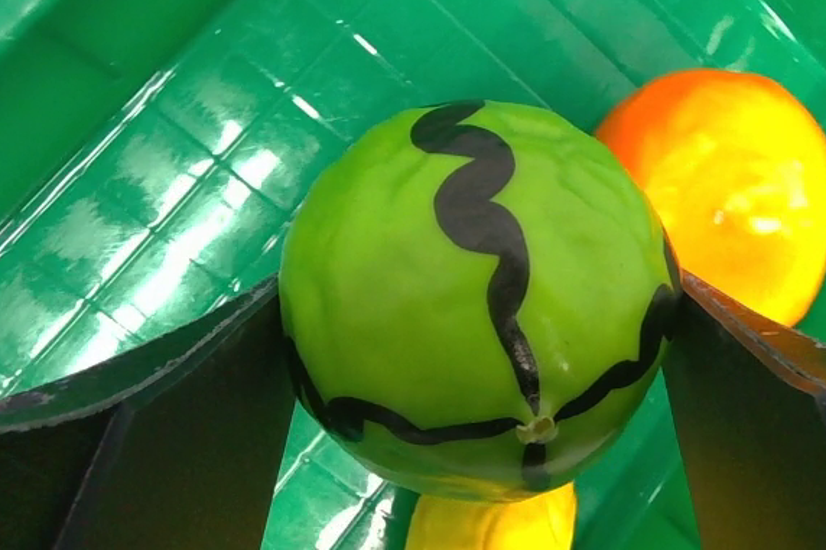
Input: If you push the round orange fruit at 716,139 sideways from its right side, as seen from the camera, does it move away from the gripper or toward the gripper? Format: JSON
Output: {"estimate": "toward the gripper"}
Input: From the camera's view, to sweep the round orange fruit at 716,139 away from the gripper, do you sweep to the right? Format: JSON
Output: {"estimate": "yes"}
